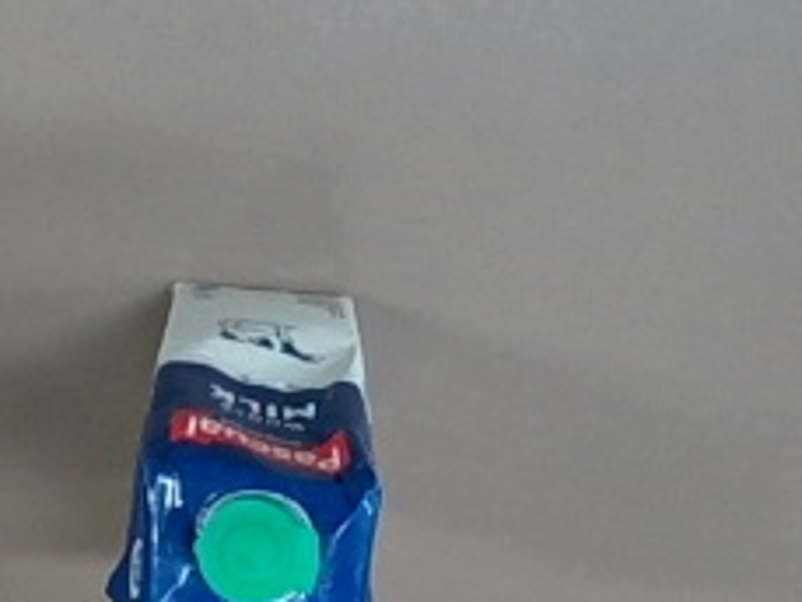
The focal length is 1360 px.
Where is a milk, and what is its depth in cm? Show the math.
Position in the image: (250, 509)
Opposite edges: (135, 487), (379, 506)
Size in pixels = √((379 − 135)² + (506 − 487)²) = 245 px
Real size ≈ 7.0 cm
Depth = focal length × real size / size in pixels = 1360 × 7.0 / 245 = 38.9 cm
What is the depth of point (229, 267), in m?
0.57
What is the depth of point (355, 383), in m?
0.47
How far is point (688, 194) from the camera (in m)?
0.56
